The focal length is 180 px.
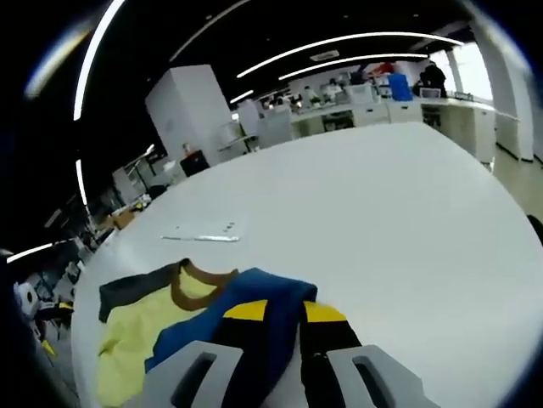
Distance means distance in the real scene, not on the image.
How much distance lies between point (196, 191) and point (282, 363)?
2.261 feet

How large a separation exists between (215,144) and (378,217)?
2.904 m

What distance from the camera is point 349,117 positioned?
3.297 m

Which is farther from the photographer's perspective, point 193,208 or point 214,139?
point 214,139

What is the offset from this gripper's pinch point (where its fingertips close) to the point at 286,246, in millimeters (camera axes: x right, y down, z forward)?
(-5, -22, 88)

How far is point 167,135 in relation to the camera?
2436mm

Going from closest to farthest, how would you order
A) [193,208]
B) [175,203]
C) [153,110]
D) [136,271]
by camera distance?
[136,271] → [193,208] → [175,203] → [153,110]

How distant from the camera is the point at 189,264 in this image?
0.250 metres

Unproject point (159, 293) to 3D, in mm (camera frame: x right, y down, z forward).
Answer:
(-184, 113, 212)

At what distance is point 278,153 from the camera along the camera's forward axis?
25.07 inches

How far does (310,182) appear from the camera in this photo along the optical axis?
33.9 centimetres

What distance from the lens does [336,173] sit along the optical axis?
32.9cm

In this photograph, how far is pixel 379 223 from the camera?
18.7cm

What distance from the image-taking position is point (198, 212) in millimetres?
437

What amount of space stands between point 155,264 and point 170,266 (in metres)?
0.081

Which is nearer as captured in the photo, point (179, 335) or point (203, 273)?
point (179, 335)

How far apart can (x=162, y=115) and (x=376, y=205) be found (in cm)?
340.8

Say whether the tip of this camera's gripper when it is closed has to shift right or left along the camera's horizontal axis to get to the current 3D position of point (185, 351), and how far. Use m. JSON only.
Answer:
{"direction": "left", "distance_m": 0.049}

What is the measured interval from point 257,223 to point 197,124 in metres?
2.752

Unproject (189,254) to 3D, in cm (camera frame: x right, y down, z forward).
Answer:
(-16.0, 6.2, 28.4)

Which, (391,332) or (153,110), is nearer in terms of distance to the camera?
(391,332)

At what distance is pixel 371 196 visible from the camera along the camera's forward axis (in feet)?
0.762

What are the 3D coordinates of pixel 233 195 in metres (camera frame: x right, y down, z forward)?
(-0.117, -0.058, 0.435)

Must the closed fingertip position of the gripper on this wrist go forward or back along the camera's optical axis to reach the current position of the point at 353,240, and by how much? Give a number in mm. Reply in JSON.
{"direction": "forward", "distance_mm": 56}

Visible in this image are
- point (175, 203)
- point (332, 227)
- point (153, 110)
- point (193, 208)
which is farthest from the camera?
point (153, 110)

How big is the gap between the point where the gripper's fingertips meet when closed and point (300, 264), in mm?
58

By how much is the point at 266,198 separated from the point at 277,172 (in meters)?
0.136
